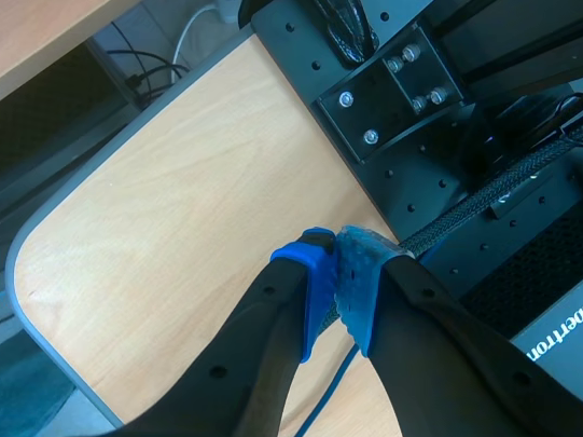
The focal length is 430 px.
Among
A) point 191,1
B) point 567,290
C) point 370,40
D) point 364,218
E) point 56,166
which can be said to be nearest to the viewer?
point 567,290

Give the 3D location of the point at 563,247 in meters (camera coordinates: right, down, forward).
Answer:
(0.192, 0.021, 0.294)

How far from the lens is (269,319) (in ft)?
0.272

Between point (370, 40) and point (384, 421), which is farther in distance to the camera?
point (384, 421)

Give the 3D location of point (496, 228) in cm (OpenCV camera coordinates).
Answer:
(15.7, 0.7, 32.1)

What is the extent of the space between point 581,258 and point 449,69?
154 millimetres

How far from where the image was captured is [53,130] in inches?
17.15

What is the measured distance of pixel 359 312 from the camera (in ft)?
0.387

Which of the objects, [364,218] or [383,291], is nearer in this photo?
[383,291]

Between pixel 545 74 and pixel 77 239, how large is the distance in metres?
0.284

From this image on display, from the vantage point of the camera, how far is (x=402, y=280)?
0.097 meters

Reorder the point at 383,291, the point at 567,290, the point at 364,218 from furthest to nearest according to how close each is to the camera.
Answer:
the point at 364,218 > the point at 567,290 > the point at 383,291

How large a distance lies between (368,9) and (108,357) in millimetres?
302

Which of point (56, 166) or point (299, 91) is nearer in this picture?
point (299, 91)

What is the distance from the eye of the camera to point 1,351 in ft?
2.316

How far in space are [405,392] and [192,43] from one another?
1202mm

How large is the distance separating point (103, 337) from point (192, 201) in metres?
0.112

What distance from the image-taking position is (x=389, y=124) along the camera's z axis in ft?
0.946

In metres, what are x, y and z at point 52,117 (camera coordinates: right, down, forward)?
(-0.241, -0.102, 0.430)

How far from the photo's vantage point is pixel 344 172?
30.8cm

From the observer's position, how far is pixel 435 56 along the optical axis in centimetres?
24.1

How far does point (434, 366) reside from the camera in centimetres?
8.1

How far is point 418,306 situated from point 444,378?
15 mm
